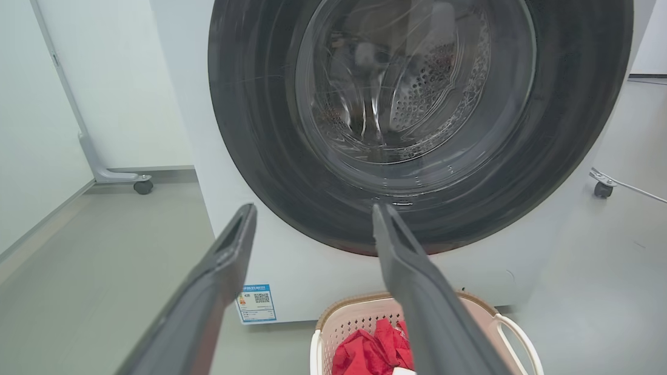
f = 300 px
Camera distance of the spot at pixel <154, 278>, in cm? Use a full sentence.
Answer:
As far as I can tell, the spot at pixel <154, 278> is 71.6 cm from the camera.
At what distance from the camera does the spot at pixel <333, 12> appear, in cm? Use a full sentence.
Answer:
The camera is separated from the spot at pixel <333, 12> by 32.8 cm.
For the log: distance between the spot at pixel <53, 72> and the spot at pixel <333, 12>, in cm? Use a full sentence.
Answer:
The distance of the spot at pixel <53, 72> from the spot at pixel <333, 12> is about 99.1 cm.
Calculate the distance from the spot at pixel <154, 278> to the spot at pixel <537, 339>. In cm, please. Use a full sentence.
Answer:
The spot at pixel <537, 339> lies at a distance from the spot at pixel <154, 278> of about 88.2 cm.
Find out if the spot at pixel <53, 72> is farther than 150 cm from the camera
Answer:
Nope
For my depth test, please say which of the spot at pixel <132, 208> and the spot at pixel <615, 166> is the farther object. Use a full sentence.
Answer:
Comparing how far the spot at pixel <132, 208> and the spot at pixel <615, 166> are from the camera, the farther is the spot at pixel <615, 166>.
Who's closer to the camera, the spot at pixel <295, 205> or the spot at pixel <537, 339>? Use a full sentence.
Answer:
Of the spot at pixel <295, 205> and the spot at pixel <537, 339>, the one in front from the camera's view is the spot at pixel <295, 205>.
